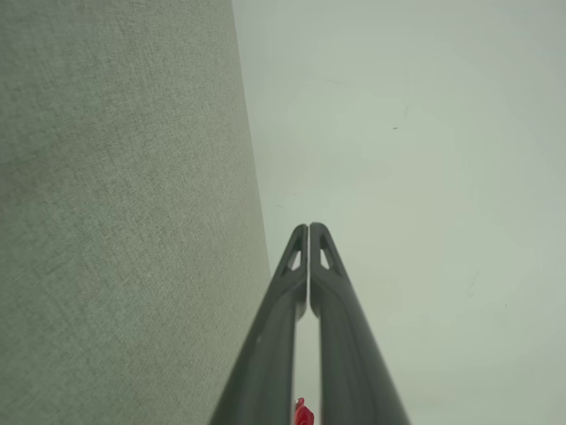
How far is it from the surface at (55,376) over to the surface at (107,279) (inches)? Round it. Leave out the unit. 2
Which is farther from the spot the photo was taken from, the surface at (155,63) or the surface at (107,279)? surface at (155,63)
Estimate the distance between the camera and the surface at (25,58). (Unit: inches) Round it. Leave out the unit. 5
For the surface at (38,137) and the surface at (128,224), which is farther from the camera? surface at (128,224)
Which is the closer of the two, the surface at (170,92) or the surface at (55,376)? surface at (55,376)
